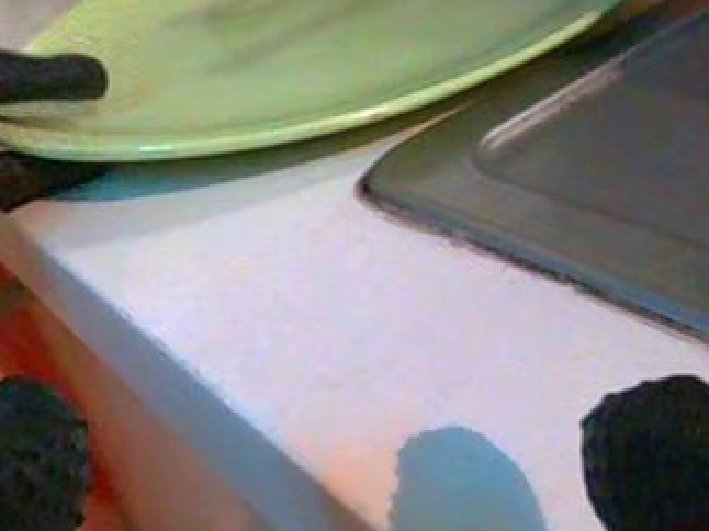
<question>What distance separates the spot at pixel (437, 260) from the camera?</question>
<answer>196 millimeters</answer>
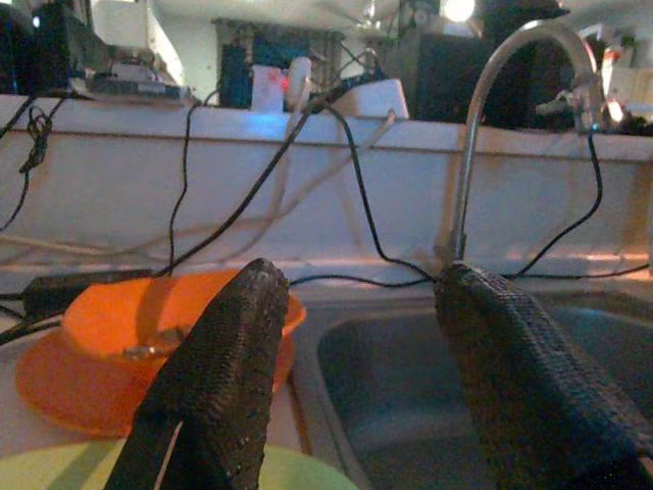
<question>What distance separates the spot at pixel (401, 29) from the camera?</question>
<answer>720 millimeters</answer>
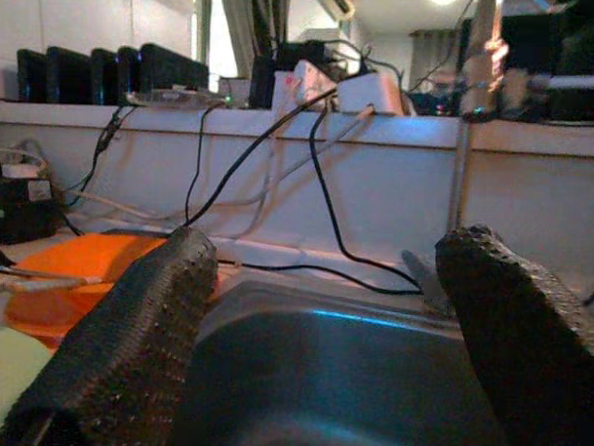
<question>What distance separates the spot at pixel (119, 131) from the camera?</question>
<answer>650 millimeters</answer>
